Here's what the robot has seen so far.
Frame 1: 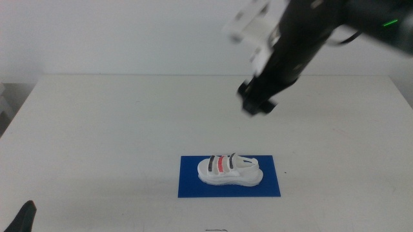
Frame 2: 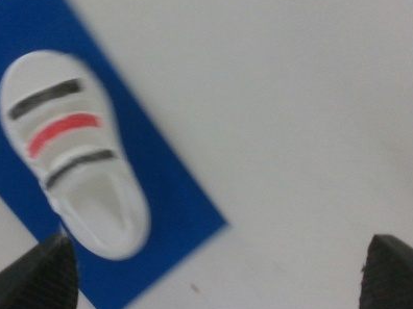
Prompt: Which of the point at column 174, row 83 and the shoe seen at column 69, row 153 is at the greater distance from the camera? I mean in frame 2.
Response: The point at column 174, row 83.

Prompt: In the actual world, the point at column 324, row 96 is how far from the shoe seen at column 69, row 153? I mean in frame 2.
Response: Approximately 17.8 centimetres.

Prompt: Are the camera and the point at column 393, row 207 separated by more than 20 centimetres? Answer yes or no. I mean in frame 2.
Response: Yes.

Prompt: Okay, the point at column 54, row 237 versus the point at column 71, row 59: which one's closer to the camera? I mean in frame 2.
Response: The point at column 54, row 237.

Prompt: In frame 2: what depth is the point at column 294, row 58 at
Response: Approximately 32.2 centimetres.

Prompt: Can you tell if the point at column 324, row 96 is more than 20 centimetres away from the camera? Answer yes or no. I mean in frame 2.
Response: Yes.

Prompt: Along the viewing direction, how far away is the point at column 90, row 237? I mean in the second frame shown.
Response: Approximately 27.3 centimetres.

